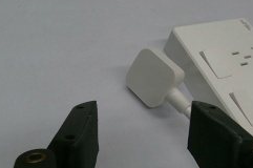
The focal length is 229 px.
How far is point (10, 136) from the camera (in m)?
0.155
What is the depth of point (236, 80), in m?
0.179
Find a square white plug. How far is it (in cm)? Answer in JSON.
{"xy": [153, 76], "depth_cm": 16.8}
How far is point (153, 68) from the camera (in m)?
0.166
